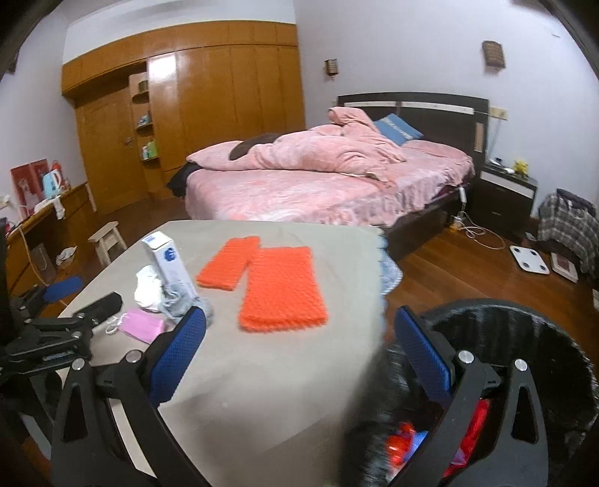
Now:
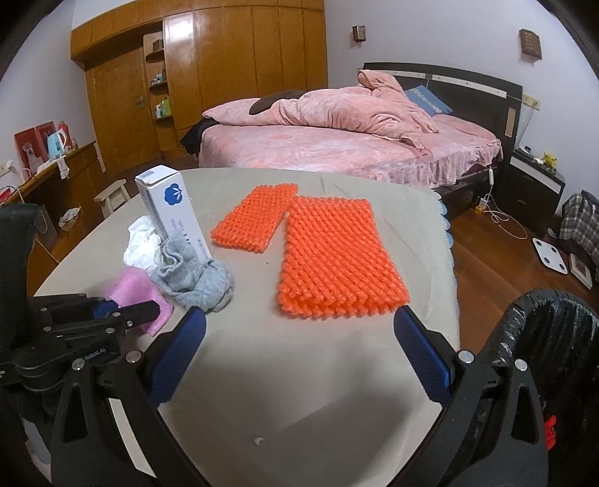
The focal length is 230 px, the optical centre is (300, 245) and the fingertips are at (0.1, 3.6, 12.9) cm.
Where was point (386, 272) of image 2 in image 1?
[311, 299]
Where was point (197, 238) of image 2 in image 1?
[187, 282]
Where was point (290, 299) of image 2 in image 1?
[246, 319]
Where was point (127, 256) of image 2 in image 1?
[137, 294]
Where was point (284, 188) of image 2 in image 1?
[250, 239]
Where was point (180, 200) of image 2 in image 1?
[174, 258]
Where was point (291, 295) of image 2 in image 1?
[246, 316]
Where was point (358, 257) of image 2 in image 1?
[294, 290]
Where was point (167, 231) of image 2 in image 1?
[167, 278]
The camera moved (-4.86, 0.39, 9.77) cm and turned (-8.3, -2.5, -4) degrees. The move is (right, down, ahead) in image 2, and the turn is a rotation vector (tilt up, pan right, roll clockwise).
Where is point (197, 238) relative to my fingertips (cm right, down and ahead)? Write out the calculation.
Match in image 1: (187, 282)
Lens distortion: small
Corrected for the turn = (187, 282) rotated by (8.3, 2.5, 4) degrees = (199, 241)
Parallax in y = 241 − 238 = 3 px, too small to triangulate
Estimated depth ≈ 20.0 cm
Right of the camera ≈ -9.6 cm
Down from the camera ≈ -0.7 cm
From the fingertips = (right, down, depth) − fingertips = (-9.6, -0.7, 20.0) − (0.1, 3.6, 12.9) = (-9.7, -4.3, 7.1) cm
Between the fingers? no
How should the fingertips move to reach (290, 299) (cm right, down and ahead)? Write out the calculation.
Match in image 1: (246, 319)
Lens distortion: too large to triangulate
Estimated depth ≈ 16.7 cm
Right of the camera = (x − centre x) × depth ÷ focal length = (290 − 300) × 16.7 ÷ 230 = -0.7 cm
Down from the camera = (y − centre y) × depth ÷ focal length = (299 − 245) × 16.7 ÷ 230 = 3.9 cm
From the fingertips = (right, down, depth) − fingertips = (-0.7, 3.9, 16.7) − (0.1, 3.6, 12.9) = (-0.8, 0.3, 3.8) cm
Between the fingers? no
